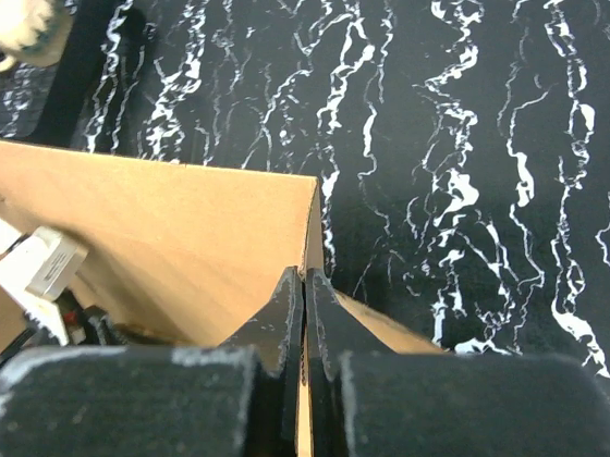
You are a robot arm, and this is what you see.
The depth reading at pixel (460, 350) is 34.3 cm.
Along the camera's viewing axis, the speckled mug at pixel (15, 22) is 51.1 cm out.
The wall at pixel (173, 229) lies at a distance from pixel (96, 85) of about 43.5 cm.
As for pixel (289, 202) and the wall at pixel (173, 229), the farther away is the wall at pixel (173, 229).
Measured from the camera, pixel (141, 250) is 28.1 cm away.
